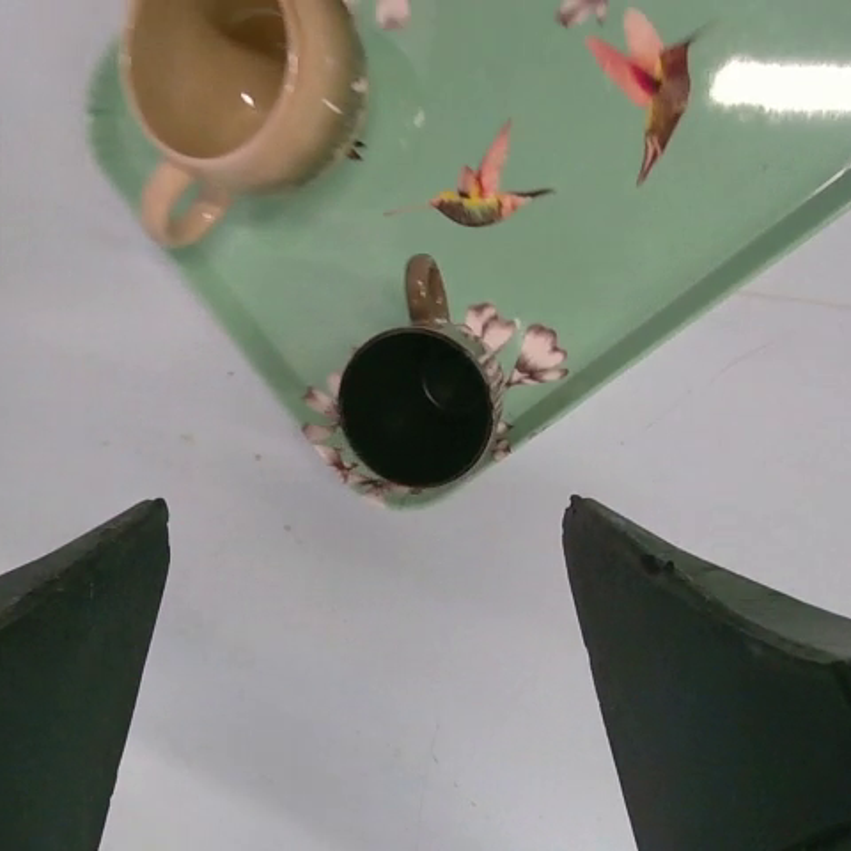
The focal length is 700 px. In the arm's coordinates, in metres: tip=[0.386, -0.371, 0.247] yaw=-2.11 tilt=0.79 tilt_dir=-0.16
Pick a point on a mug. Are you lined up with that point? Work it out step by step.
Mug: pixel (245, 89)
Where the gripper would land if it went straight down: (491, 422)
Offset right in the picture ~ -0.139 m
Offset up in the picture ~ 0.157 m
Picture right, in the arm's axes = (cos(yaw), sin(yaw)) = (cos(-2.11), sin(-2.11)) = (-0.513, -0.858)
Picture up, in the arm's axes = (-sin(yaw), cos(yaw)) = (0.858, -0.513)
Move = offset right * picture right + offset up * picture up = -0.139 * (-0.513, -0.858) + 0.157 * (0.858, -0.513) = (0.206, 0.039) m
New position = tip + move = (0.386, -0.371) + (0.206, 0.039) = (0.592, -0.332) m
Length of the move = sqrt(0.206**2 + 0.039**2) = 0.210 m
Lined up (within 0.02 m)? 0.210 >= 0.02, so no
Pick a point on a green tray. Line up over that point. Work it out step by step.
Green tray: pixel (812, 101)
Where the gripper would land if it went straight down: (491, 422)
Offset right in the picture ~ 0.118 m
Offset up in the picture ~ 0.130 m
Picture right, in the arm's axes = (cos(yaw), sin(yaw)) = (cos(-2.11), sin(-2.11)) = (-0.513, -0.858)
Picture up, in the arm's axes = (-sin(yaw), cos(yaw)) = (0.858, -0.513)
Move = offset right * picture right + offset up * picture up = 0.118 * (-0.513, -0.858) + 0.130 * (0.858, -0.513) = (0.051, -0.168) m
New position = tip + move = (0.386, -0.371) + (0.051, -0.168) = (0.437, -0.539) m
Length of the move = sqrt(0.051**2 + (-0.168)**2) = 0.176 m
Lined up to begin with (within 0.02 m)? 0.176 >= 0.02, so no
